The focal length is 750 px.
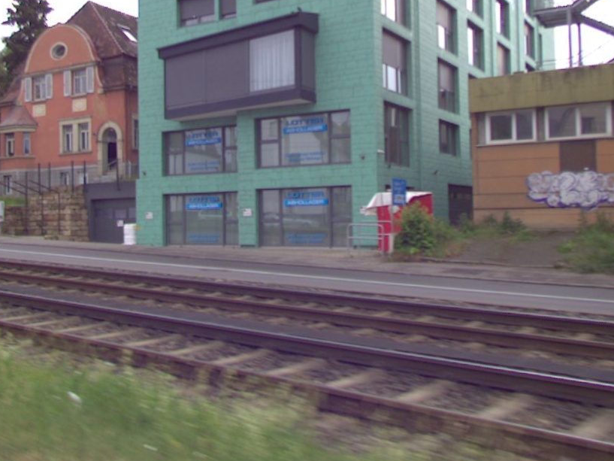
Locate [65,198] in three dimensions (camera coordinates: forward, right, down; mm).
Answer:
(39276, -13051, -1680)

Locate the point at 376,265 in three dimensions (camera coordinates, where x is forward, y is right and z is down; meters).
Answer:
(22.38, 1.97, 0.97)

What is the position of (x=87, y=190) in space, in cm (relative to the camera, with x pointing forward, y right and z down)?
(3849, -1156, -201)

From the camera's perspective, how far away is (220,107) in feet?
103

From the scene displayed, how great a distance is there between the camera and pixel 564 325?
931 cm

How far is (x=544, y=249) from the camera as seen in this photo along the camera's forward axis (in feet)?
74.0

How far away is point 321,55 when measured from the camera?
29951 mm

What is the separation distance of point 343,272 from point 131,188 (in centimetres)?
1939

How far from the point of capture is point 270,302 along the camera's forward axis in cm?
1193

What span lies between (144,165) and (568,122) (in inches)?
743

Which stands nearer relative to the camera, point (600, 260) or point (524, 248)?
point (600, 260)

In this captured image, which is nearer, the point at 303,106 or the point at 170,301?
the point at 170,301

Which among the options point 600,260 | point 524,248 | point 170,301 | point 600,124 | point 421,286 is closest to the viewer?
point 170,301

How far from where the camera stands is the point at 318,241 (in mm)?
30597

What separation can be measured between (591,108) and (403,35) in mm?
8169

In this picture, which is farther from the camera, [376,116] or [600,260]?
[376,116]

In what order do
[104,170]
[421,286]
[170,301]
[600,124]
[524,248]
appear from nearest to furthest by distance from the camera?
[170,301], [421,286], [524,248], [600,124], [104,170]

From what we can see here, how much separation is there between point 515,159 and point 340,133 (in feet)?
21.9

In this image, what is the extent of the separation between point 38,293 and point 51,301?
1.41 meters

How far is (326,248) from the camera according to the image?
3043 cm

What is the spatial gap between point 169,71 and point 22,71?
18.4m

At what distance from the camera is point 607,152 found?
27673 millimetres

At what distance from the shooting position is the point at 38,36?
181 ft
